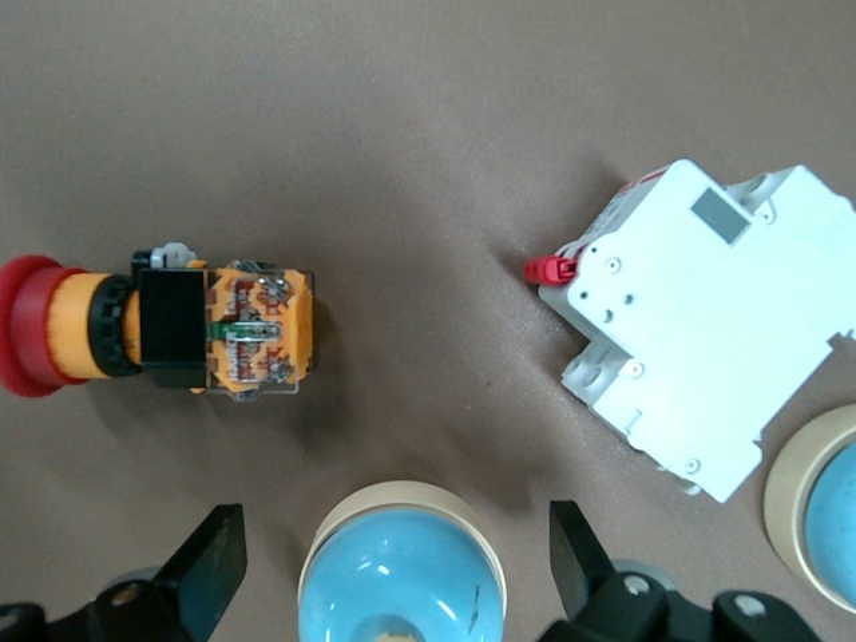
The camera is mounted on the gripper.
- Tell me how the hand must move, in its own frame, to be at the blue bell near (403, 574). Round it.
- 0 centimetres right, 0 centimetres down, 3 centimetres back
